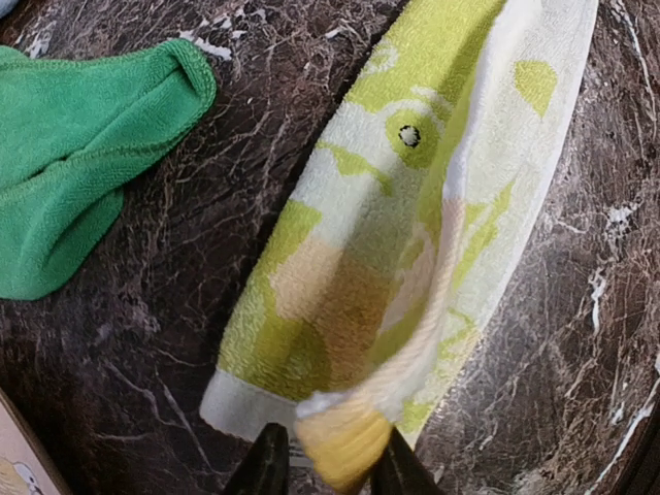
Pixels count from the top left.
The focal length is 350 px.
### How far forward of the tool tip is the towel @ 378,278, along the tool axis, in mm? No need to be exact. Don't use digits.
Fifty-three millimetres

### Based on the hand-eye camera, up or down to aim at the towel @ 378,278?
Up

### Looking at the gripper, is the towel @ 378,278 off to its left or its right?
Right

